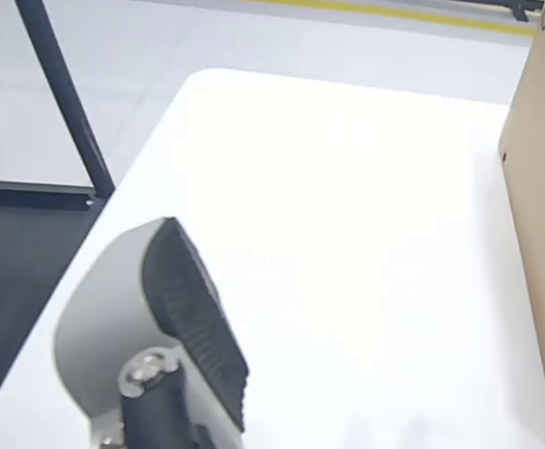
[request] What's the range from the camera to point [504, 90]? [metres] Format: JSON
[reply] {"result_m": 1.71}
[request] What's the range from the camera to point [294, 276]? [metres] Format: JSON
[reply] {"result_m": 0.33}
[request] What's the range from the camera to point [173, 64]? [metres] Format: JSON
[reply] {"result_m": 1.83}
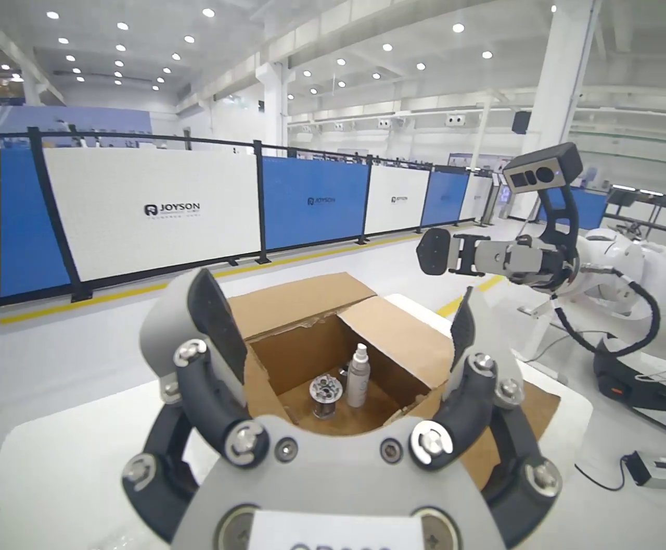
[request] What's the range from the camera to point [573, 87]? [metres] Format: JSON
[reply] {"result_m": 4.68}
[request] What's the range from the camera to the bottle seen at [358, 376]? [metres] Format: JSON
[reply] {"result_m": 0.43}
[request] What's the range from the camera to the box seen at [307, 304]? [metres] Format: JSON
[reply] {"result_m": 0.50}
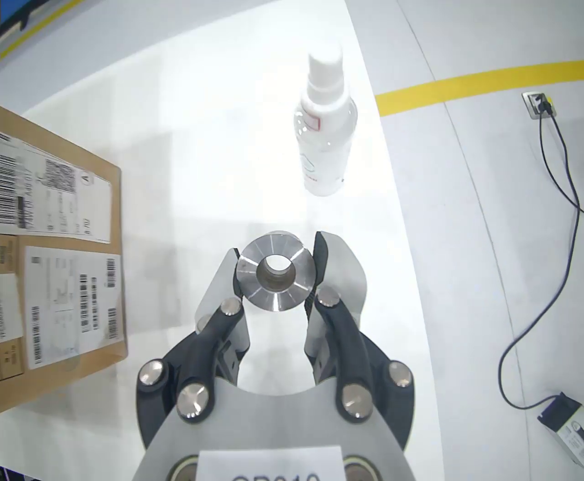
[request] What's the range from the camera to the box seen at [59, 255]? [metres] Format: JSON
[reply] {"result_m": 0.19}
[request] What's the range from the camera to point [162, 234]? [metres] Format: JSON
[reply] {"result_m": 0.26}
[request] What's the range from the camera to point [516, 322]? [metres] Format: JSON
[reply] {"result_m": 0.68}
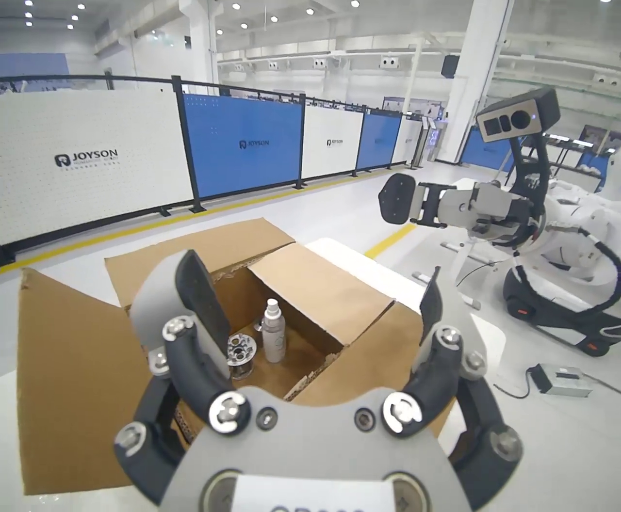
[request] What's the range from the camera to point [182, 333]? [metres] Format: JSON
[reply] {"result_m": 0.07}
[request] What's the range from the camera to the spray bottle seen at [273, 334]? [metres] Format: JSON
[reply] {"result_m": 0.37}
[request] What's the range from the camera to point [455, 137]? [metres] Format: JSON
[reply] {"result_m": 6.01}
